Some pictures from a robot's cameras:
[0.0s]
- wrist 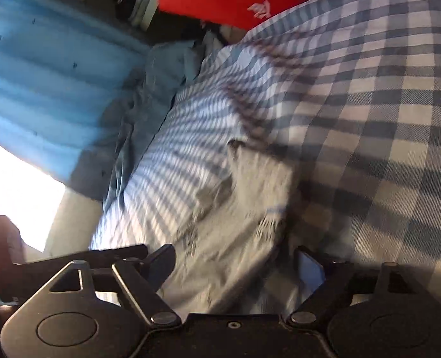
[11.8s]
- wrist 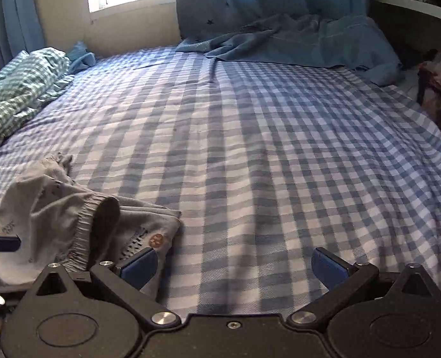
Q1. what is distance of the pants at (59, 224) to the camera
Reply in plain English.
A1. 8.7 inches, roughly.

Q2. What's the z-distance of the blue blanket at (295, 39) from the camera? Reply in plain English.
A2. I'd estimate 32.8 inches.

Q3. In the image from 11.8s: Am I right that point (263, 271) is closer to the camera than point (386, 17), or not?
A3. Yes.

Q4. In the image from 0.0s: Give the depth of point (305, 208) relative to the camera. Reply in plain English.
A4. Maybe 6.1 inches.

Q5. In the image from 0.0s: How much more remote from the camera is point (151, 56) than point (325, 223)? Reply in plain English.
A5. The gap is 35.0 inches.

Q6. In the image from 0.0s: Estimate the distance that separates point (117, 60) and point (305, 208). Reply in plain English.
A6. 55.0 inches

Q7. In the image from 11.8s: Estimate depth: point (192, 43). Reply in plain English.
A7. Approximately 37.1 inches.

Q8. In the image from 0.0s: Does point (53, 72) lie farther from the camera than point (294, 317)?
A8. Yes.

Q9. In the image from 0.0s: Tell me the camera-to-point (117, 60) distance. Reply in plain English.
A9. Approximately 45.8 inches.

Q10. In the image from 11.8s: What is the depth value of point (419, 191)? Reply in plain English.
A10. I'd estimate 10.7 inches.

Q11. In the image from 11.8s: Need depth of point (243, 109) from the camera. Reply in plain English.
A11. Its depth is about 18.8 inches.

